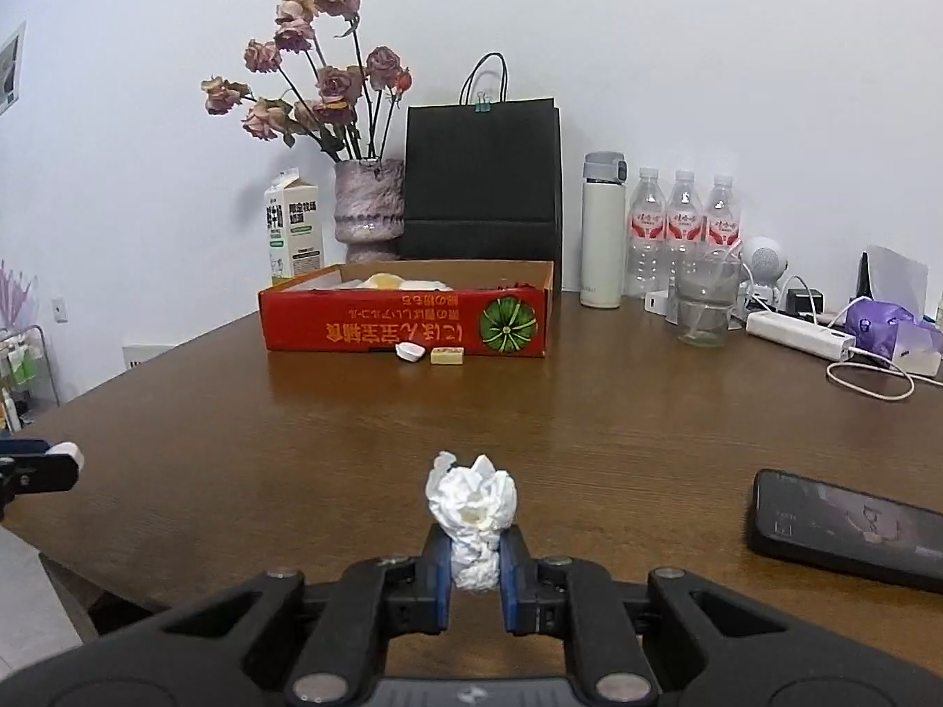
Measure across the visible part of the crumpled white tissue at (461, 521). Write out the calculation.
True size ≈ 1.9 cm
Endpoints: (434, 519), (510, 526)
Size in the image = √((510 - 434)² + (526 - 519)²) = 76 px
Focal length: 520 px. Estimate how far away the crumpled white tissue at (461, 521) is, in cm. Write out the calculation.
Depth = focal length × true size / size in the image = 520 × 1.9 / 76 = 13.0 cm
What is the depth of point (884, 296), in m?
0.54
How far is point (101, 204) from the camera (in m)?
1.10
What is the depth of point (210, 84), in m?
0.68
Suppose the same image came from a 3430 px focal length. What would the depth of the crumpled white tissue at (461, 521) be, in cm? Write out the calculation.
Depth = focal length × true size / size in the image = 3430 × 1.9 / 76 = 85.8 cm
